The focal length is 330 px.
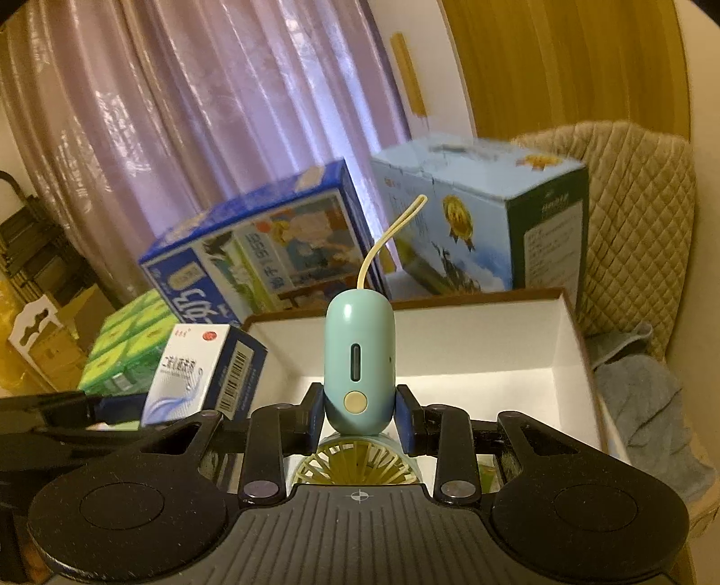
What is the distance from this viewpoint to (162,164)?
3.546 feet

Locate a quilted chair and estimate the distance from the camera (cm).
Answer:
(639, 216), 37.4 cm

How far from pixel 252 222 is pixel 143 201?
1243 mm

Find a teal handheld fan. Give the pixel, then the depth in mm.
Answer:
[359, 360], 124 mm

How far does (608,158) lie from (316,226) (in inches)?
16.17

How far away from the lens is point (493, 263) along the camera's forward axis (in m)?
0.275

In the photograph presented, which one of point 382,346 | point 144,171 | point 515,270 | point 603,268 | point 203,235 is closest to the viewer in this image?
point 382,346

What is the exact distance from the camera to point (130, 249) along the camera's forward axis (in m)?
1.313

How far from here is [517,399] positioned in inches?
11.91

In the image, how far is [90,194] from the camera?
1.114 m

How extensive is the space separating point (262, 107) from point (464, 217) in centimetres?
104.4

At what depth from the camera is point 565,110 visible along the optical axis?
343 mm

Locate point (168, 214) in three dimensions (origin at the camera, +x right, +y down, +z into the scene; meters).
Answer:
(-0.797, -0.414, 1.218)

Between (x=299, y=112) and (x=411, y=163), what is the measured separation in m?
0.891

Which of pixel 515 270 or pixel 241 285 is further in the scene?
pixel 241 285

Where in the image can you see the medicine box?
(198,374)

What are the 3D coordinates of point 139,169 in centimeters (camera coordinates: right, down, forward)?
(-89.9, -58.9, 108.2)

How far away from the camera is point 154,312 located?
495 millimetres

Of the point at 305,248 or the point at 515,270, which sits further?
the point at 305,248

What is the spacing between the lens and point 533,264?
0.855ft

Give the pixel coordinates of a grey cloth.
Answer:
(644, 405)
